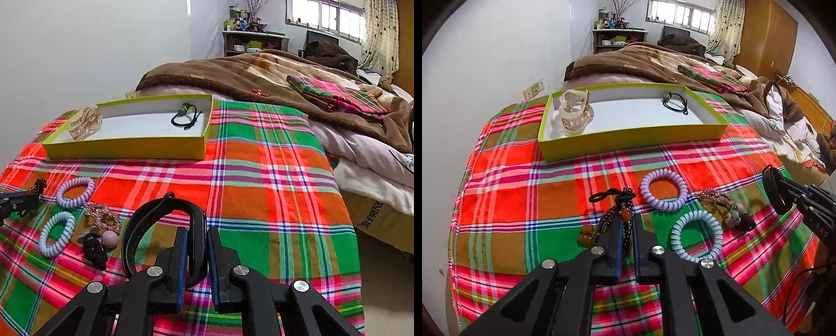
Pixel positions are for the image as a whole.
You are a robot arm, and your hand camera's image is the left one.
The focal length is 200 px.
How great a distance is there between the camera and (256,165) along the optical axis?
22.6 cm

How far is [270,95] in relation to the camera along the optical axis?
0.53 m

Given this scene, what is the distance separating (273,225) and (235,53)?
8.046ft

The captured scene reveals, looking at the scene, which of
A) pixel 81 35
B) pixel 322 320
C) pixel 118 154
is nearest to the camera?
pixel 322 320

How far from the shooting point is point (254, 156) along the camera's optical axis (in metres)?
0.24

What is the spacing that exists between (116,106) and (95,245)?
1.013 ft

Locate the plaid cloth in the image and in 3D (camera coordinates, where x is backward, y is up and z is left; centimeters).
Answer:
(260, 178), at (-20.9, -1.1, -5.9)

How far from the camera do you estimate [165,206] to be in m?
0.13

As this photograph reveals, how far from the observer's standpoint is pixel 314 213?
16.9 centimetres

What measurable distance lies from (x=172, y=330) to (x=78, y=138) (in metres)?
0.32

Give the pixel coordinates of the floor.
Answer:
(392, 289)

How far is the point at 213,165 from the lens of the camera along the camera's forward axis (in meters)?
0.23

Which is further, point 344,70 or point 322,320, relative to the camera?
point 344,70

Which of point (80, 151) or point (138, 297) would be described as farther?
point (80, 151)

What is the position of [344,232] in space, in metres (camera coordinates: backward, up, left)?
(-0.148, -0.059, -0.136)

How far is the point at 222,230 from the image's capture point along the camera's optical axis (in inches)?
6.35

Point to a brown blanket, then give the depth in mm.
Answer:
(245, 73), 618 mm

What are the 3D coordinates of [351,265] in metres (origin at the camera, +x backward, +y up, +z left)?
(-0.120, -0.082, -0.130)

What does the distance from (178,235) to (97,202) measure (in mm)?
132

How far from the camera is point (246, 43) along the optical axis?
202.0 cm

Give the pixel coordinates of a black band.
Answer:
(162, 207)
